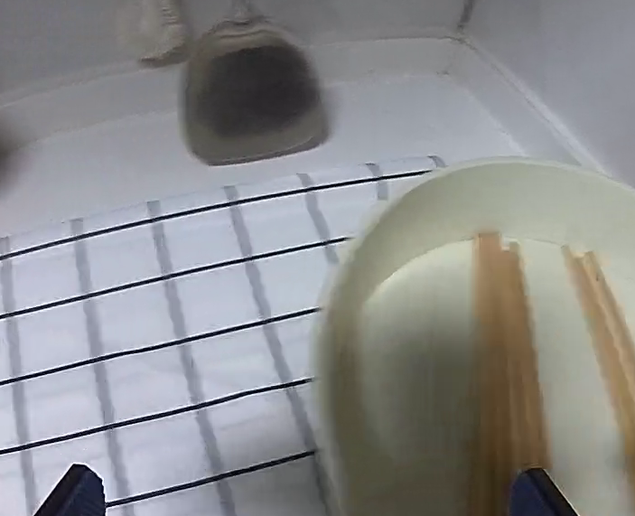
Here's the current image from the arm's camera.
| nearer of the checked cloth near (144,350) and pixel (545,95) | The checked cloth near (144,350) |
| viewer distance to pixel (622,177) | 36 centimetres |
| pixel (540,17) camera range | 39 centimetres |
